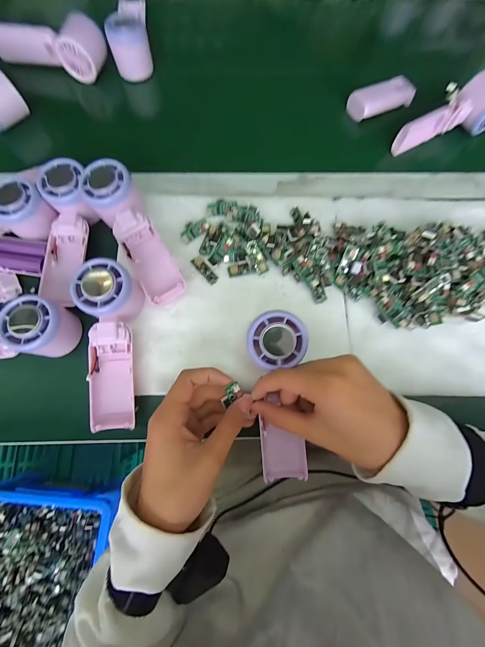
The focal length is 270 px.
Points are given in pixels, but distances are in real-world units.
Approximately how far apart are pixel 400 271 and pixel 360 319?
0.066 metres

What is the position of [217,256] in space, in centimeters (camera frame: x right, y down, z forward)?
(-3.0, -8.0, 31.6)

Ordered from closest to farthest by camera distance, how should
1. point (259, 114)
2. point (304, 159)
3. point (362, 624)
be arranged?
point (362, 624), point (259, 114), point (304, 159)

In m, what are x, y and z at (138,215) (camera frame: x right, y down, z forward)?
(-0.115, -0.119, 0.292)

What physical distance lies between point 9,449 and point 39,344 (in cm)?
51.0

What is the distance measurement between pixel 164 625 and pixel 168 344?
0.247m

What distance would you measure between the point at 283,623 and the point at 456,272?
37.4 centimetres

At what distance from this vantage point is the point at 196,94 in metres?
0.635

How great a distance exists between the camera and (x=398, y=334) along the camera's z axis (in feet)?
1.025

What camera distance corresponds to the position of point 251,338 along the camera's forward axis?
24.8 centimetres

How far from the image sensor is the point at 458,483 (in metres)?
0.203

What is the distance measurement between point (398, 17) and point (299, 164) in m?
0.331

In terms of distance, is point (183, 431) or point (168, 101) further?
point (168, 101)

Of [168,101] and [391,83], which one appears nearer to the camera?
[391,83]

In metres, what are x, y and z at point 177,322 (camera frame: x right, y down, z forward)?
(-0.075, -0.001, 0.302)

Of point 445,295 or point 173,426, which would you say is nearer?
point 173,426

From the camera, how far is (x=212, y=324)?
11.91 inches

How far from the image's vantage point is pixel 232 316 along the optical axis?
304mm

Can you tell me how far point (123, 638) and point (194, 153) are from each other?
86.8 cm

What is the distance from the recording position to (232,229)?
32.9 cm

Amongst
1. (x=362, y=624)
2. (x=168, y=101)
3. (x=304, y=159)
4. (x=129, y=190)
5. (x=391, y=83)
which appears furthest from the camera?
(x=304, y=159)

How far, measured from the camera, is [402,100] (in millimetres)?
410

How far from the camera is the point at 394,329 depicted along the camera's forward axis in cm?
31.2
